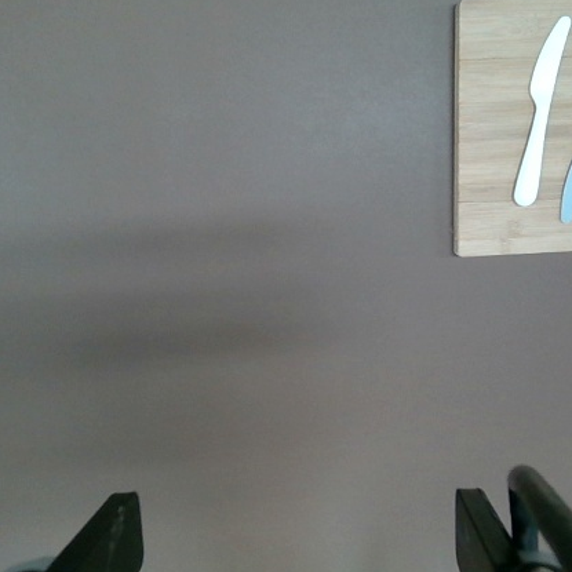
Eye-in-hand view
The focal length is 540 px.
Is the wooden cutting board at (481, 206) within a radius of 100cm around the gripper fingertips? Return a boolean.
True
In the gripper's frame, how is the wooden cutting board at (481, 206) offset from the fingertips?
Right: 16.2cm, up: 11.4cm, forward: 37.8cm
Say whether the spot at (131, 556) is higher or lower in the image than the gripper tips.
Lower
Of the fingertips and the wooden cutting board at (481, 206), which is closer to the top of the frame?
The wooden cutting board at (481, 206)
